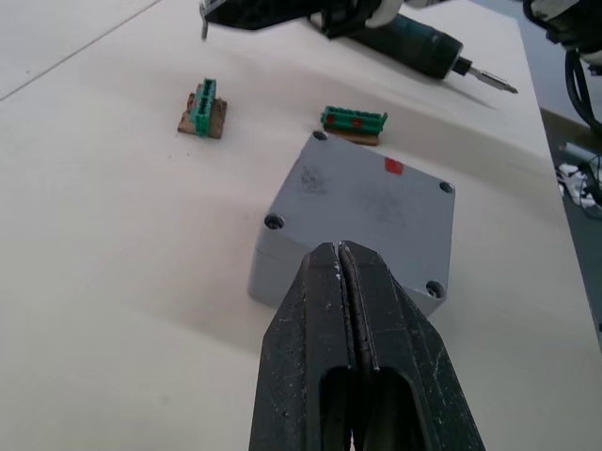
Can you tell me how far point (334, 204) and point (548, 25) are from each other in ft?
0.894

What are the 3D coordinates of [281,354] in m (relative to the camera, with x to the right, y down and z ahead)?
(-0.003, 0.021, 0.060)

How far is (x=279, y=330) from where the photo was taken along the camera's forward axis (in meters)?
0.065

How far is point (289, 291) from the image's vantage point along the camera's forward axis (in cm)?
7.5

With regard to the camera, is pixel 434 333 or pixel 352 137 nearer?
pixel 434 333

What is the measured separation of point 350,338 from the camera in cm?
6.2

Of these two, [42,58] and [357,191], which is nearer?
[357,191]

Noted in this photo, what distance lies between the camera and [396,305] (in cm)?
6.7

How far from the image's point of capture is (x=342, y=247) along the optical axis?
0.280ft

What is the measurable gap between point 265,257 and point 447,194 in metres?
0.090

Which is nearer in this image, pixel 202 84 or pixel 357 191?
pixel 357 191

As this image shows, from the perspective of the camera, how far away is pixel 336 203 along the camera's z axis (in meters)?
0.150

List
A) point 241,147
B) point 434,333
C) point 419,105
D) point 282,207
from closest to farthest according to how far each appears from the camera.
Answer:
point 434,333, point 282,207, point 241,147, point 419,105

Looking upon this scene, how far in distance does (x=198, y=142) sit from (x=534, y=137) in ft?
0.938

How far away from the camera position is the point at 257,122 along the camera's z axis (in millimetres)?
246

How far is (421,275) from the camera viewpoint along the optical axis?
0.134 metres

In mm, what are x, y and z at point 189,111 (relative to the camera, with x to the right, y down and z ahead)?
(-71, -71, 232)

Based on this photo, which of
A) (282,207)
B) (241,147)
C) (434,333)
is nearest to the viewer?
(434,333)

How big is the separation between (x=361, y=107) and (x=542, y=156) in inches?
6.29

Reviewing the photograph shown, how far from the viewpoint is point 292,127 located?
0.251m

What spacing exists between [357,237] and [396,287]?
7.1cm

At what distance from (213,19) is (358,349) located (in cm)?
24.5

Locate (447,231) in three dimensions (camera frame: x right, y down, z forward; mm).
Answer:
(62, 3, 157)
